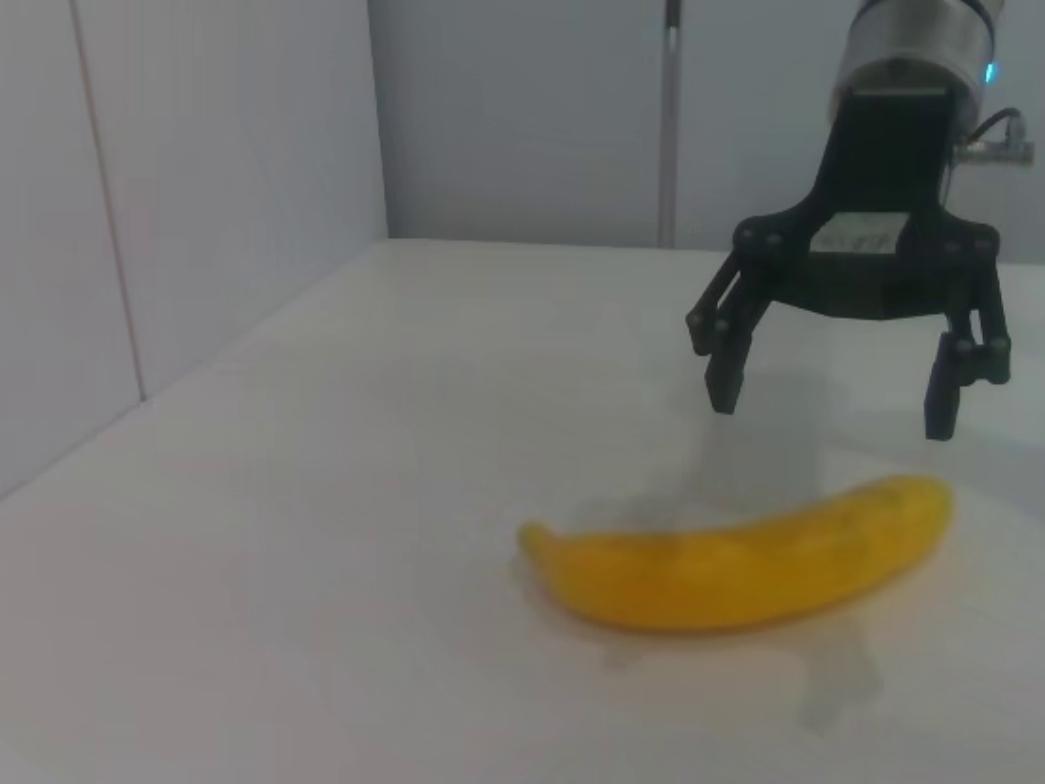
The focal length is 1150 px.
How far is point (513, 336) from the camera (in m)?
0.738
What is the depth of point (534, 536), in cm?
48.2
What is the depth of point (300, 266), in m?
0.831
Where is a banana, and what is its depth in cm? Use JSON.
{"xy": [803, 561], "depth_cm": 43.2}
